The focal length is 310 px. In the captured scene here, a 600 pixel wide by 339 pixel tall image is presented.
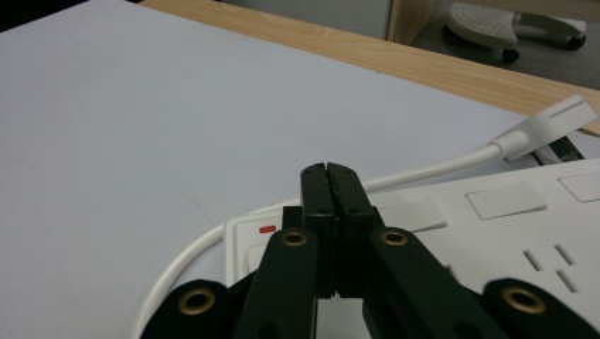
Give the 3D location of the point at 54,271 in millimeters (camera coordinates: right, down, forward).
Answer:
(-118, 49, 147)

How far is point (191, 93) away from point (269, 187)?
12.0 cm

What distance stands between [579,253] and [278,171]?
139 millimetres

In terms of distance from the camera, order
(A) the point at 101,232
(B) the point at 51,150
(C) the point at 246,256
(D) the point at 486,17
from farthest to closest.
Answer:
(D) the point at 486,17 → (B) the point at 51,150 → (A) the point at 101,232 → (C) the point at 246,256

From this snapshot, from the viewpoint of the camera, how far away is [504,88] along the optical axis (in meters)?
0.260

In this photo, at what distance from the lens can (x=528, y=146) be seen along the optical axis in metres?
0.159

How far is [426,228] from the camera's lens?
0.403 feet

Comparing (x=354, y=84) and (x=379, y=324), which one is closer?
(x=379, y=324)

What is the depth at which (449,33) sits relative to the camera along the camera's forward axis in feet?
5.200

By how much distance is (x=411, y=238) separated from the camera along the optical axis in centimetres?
7.0

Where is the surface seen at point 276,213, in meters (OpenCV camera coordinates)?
(-0.009, 0.018, 0.130)

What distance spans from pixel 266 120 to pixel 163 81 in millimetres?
110

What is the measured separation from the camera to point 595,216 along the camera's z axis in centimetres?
12.2

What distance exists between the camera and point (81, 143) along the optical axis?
210 millimetres

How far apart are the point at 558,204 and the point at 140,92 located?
277 mm

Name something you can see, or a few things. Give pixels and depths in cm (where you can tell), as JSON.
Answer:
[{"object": "white plug", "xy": [545, 123], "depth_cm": 15.1}, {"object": "power strip", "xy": [495, 233], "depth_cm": 12.0}, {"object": "cable", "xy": [423, 173]}]

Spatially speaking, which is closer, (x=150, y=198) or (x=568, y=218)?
(x=568, y=218)

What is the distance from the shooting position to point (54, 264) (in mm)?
149
